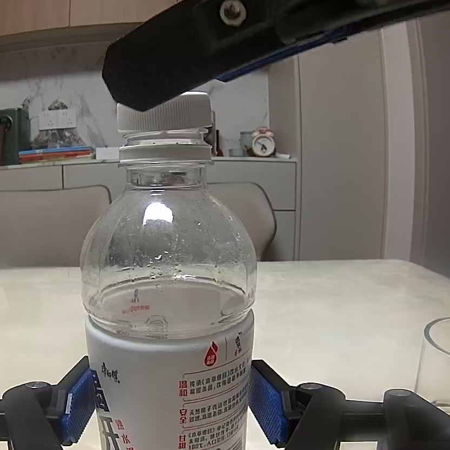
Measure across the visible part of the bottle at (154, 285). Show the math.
True size ≈ 5.0 cm
Opposite edges: (82, 285), (255, 285)
Apparent size = 255 - 82 = 173 px
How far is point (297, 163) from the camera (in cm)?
138.2
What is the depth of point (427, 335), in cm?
17.8
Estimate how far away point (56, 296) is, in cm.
53.7
